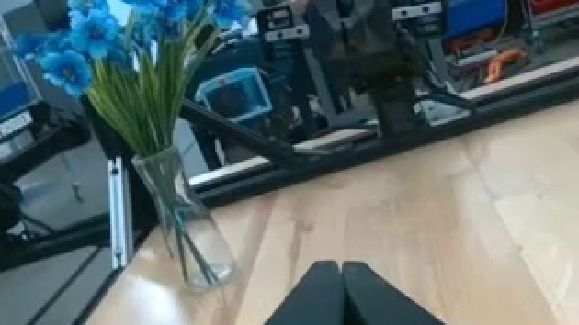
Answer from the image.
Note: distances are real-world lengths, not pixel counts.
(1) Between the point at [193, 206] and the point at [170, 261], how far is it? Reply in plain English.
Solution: The vector from the point at [170, 261] to the point at [193, 206] has a length of 13.7 centimetres.
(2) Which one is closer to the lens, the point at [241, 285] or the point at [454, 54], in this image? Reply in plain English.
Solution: Of the point at [241, 285] and the point at [454, 54], the shallower in depth is the point at [241, 285].
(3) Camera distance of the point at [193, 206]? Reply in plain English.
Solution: In this image, the depth of the point at [193, 206] is roughly 57.1 centimetres.
